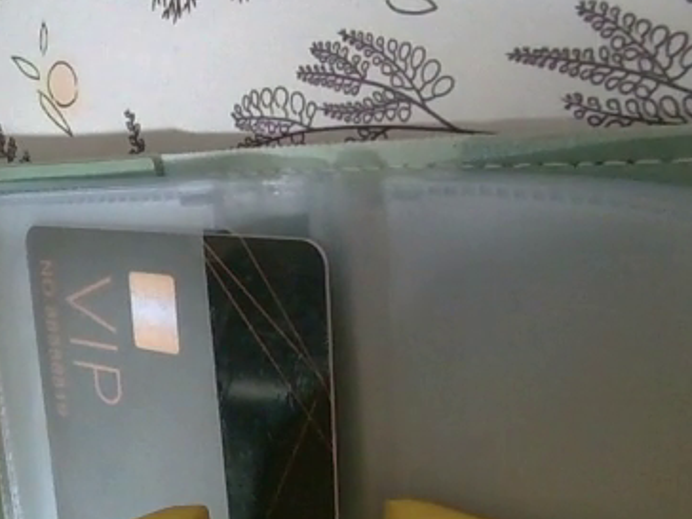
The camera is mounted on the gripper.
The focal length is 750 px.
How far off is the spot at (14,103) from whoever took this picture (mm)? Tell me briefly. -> Roughly 124 mm.
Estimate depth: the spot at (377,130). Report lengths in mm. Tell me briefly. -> About 90 mm.
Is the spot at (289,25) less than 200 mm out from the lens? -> yes
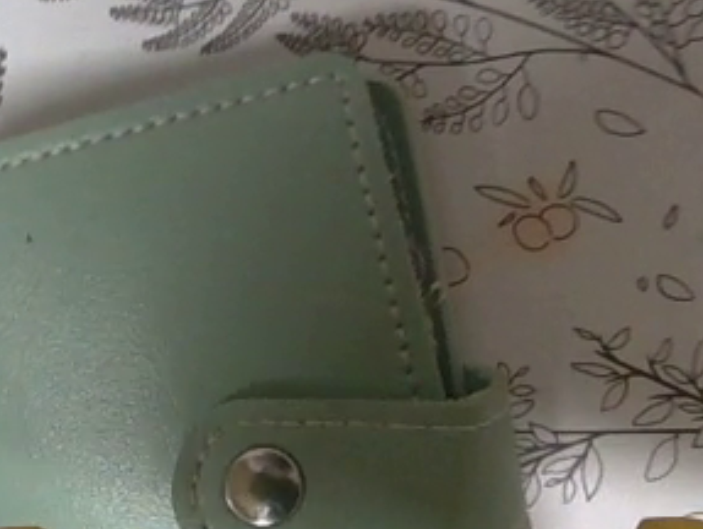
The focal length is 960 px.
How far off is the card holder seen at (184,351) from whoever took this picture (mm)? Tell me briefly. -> Roughly 123 mm.
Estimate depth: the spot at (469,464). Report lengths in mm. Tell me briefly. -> About 115 mm.
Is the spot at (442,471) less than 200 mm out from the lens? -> yes
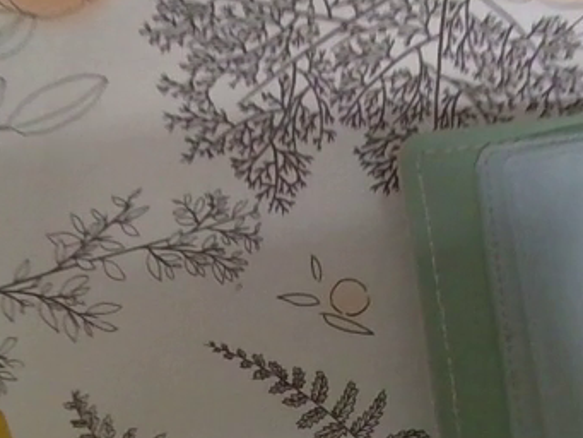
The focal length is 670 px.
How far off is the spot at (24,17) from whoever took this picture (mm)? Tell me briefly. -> Roughly 132 mm.
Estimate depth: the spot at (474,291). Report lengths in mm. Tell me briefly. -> About 126 mm.
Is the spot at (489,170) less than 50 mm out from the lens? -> no
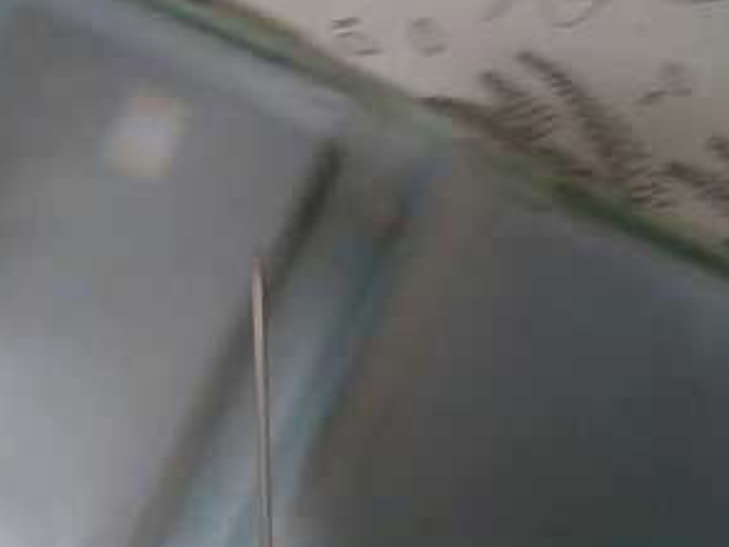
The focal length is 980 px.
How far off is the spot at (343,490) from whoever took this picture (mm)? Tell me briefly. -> Roughly 141 mm.
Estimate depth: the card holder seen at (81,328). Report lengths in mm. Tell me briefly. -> About 147 mm.
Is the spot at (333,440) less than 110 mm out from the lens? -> no
